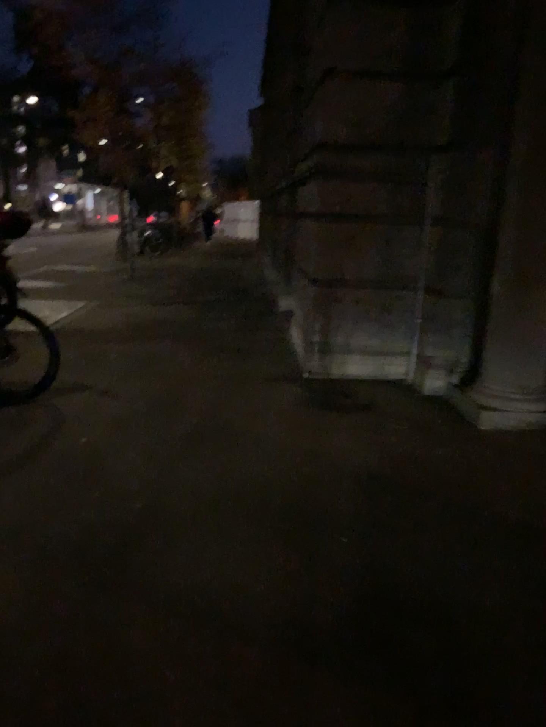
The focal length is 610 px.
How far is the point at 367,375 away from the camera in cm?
494

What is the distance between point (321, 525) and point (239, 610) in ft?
2.21

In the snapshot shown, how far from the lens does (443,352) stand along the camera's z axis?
4.61 m

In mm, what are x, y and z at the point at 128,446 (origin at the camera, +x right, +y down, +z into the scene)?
(-792, 498, 3355)

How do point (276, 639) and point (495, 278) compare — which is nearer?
point (276, 639)

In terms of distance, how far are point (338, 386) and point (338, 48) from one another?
251cm

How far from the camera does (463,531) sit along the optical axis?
2.62 m

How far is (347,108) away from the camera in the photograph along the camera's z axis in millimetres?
4590

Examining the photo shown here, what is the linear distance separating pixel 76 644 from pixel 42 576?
0.41 meters

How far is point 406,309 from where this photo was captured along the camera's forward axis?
485cm

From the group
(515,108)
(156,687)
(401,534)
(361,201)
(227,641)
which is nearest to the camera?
(156,687)

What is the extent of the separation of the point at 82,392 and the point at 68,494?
1.53 meters

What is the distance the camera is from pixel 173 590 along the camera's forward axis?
7.00 ft

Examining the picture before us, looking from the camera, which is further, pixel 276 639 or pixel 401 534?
pixel 401 534

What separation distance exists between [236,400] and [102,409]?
2.94ft

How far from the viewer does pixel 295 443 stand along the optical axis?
355cm

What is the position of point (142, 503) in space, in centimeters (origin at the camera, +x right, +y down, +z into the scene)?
(-58, 66, 274)

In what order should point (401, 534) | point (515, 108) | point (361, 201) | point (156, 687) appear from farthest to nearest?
1. point (361, 201)
2. point (515, 108)
3. point (401, 534)
4. point (156, 687)

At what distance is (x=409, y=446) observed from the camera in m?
3.56

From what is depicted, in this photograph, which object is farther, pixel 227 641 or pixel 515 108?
pixel 515 108

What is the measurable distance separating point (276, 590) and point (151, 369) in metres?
2.96

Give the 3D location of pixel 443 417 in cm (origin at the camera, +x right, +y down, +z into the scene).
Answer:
(115, 41, 407)

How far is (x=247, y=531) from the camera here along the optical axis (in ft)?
8.38
